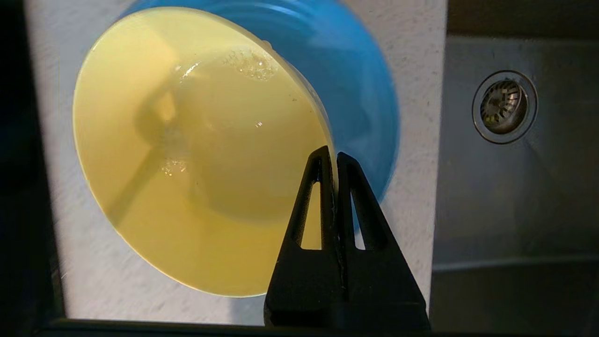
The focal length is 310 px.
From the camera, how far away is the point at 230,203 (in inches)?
7.25

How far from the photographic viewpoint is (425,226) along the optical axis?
0.264m

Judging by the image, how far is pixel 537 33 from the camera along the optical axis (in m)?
0.483

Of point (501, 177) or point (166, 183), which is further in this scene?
point (501, 177)

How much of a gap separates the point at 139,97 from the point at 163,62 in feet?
0.075

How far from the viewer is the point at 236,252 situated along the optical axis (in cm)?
17.7

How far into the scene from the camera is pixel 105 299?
0.722 ft

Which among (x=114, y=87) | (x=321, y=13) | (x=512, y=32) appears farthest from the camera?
(x=512, y=32)

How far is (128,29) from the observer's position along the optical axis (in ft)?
0.440

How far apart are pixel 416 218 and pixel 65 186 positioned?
26.5 centimetres

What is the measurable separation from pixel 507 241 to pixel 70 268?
0.635m

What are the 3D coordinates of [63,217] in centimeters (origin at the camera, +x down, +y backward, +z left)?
(3.0, -20.7, 16.2)

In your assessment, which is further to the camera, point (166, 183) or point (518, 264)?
point (518, 264)

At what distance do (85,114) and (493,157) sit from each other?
0.581 meters

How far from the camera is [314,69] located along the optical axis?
225mm

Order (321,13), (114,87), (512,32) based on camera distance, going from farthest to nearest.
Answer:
(512,32)
(321,13)
(114,87)

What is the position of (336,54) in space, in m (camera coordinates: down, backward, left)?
(-0.087, -0.224, -0.025)

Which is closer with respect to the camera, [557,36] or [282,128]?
[282,128]

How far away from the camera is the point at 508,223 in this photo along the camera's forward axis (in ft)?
1.823

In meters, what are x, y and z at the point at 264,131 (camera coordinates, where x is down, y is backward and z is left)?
(-0.023, -0.169, 0.020)

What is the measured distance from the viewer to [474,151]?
52.3 centimetres

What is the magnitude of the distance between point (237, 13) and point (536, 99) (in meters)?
0.547

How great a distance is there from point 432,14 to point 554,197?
1.685 ft
